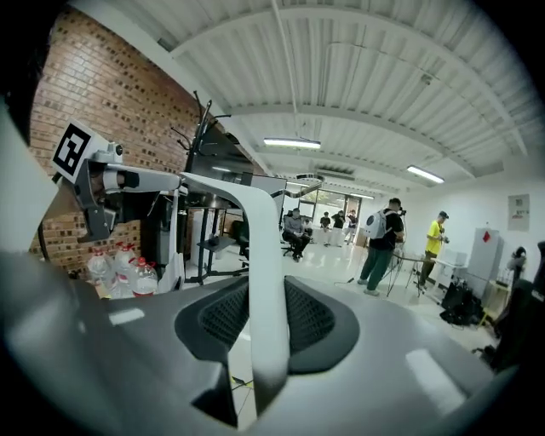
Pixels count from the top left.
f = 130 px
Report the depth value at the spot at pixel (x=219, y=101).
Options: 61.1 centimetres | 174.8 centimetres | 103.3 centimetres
174.8 centimetres
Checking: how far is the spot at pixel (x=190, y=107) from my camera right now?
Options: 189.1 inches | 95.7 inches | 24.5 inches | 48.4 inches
48.4 inches
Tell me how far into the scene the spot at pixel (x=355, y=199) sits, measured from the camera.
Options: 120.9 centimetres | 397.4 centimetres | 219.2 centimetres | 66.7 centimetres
397.4 centimetres
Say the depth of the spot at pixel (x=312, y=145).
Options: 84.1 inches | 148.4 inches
84.1 inches
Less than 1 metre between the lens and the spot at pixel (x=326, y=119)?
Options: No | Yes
No
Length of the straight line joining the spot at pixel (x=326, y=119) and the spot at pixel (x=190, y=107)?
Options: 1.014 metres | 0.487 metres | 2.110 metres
2.110 metres
